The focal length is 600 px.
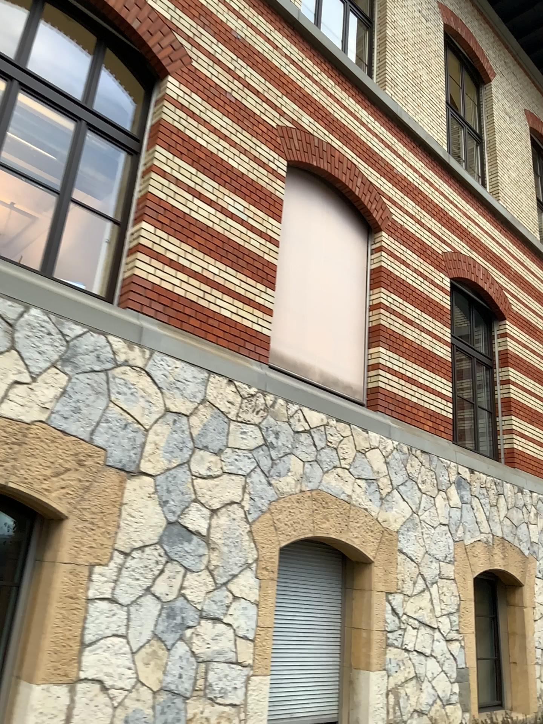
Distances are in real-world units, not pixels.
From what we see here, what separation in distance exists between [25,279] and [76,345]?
554 millimetres

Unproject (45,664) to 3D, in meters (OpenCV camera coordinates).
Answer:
(-1.35, 1.86, 3.60)

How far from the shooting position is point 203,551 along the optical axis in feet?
14.9

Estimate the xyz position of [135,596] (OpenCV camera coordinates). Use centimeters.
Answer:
(-92, 165, 410)

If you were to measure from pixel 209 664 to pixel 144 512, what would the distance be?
4.05ft

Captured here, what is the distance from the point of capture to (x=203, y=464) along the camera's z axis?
15.5ft

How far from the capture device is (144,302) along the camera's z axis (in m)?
4.96

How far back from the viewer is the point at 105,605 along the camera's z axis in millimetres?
3932

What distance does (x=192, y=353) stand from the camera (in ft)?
16.1

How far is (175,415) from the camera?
464cm

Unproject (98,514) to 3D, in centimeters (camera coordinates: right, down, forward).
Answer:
(-115, 108, 403)

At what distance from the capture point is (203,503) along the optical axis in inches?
183

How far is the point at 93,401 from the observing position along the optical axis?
4.18 m

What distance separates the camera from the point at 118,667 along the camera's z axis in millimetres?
3889
